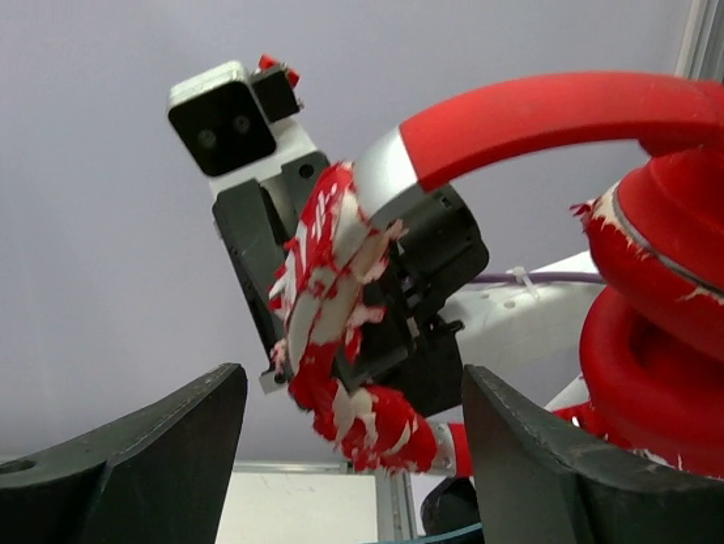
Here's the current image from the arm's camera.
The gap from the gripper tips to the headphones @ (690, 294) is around 0.09 meters.
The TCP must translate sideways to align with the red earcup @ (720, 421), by 0.11 meters right.
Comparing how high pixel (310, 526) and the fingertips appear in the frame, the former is lower.
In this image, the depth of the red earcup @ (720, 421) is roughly 0.15 meters.
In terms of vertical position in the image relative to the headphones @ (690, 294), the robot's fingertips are further down.
